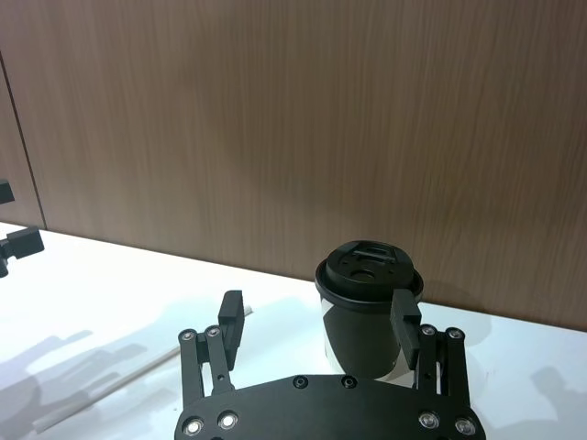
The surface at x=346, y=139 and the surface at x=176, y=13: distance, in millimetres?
Roughly 240 millimetres
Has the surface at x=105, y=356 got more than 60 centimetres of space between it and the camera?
No
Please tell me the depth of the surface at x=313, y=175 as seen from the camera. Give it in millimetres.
Roughly 425 millimetres
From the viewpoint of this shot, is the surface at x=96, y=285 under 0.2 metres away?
No
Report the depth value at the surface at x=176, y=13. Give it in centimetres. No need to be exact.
Roughly 40 centimetres
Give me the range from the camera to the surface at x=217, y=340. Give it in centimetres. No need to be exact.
Roughly 15 centimetres
